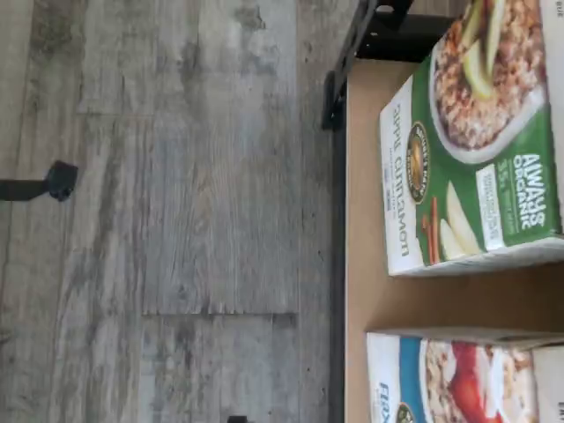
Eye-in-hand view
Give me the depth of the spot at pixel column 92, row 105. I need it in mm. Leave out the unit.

485

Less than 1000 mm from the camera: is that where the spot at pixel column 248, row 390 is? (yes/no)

Yes

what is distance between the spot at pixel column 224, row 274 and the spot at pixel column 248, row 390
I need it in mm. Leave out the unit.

99

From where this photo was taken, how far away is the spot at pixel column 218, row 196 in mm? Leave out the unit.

477

